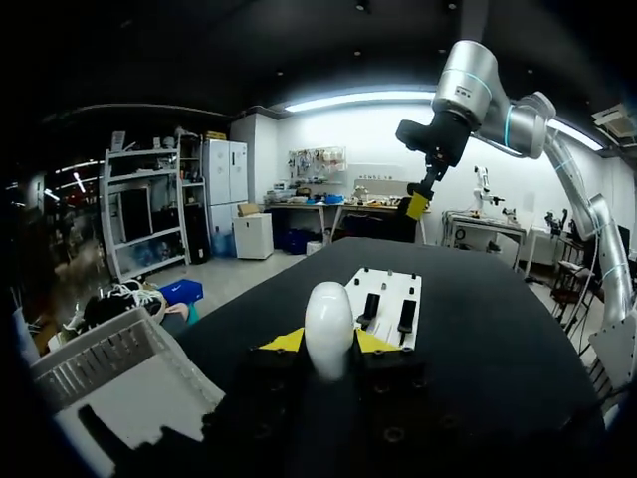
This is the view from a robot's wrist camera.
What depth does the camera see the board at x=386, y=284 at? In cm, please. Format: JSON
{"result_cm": 45.4}
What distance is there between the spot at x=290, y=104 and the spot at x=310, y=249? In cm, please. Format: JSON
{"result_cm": 261.3}
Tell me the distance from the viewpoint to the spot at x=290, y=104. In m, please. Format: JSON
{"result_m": 3.005}
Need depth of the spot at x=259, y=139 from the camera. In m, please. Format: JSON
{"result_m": 3.329}
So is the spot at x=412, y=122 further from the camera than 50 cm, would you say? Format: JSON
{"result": false}
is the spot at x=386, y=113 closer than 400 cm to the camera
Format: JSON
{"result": true}
